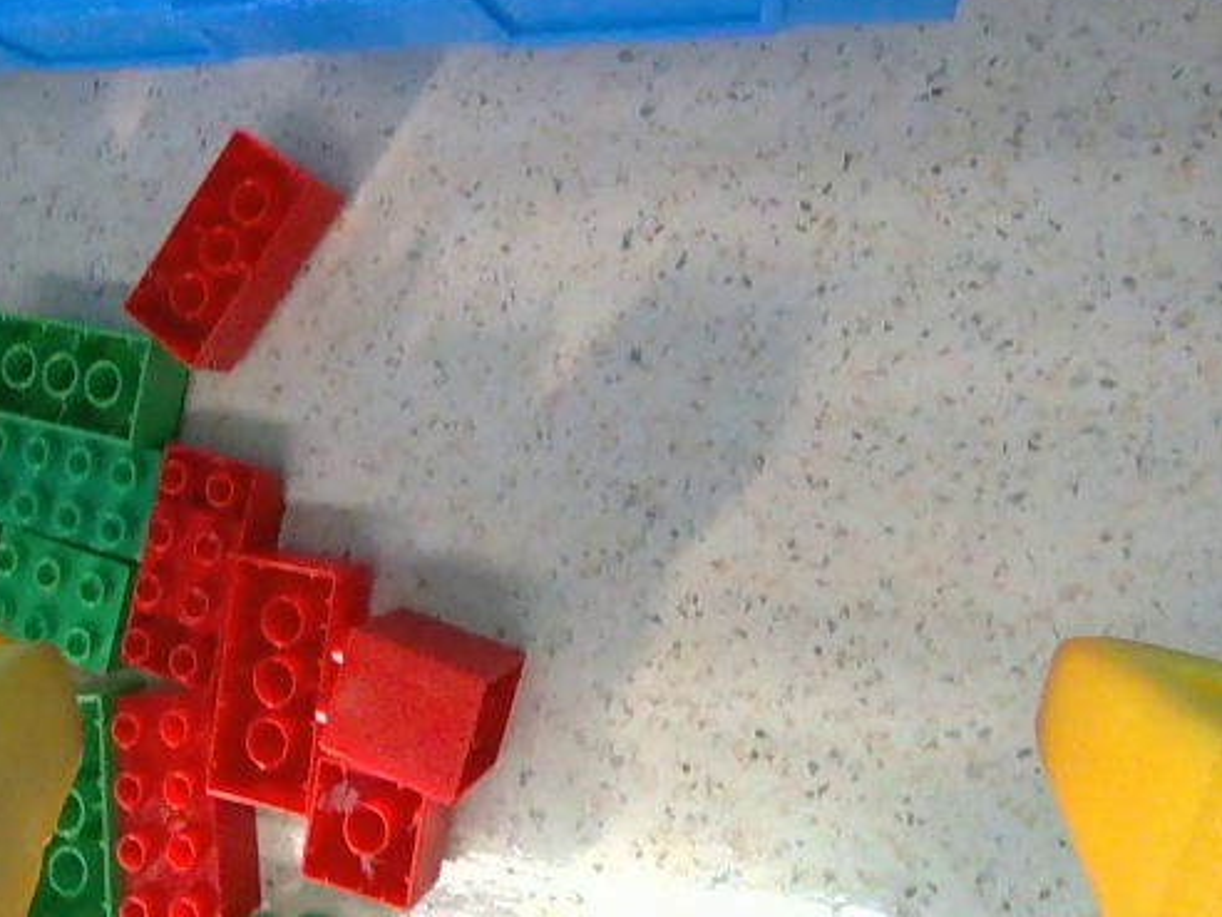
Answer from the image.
Input: Turn the picture a full 360 degrees. Is the small red single-stud brick at (423, 699) now to the right or left of the green brick at (58, 595)?
[A] left
[B] right
Output: B
Input: Which side of the small red single-stud brick at (423, 699), left or right from the camera's view, is nearer to the green brick at (58, 595) for a hand to reach in?
[A] right
[B] left
Output: B
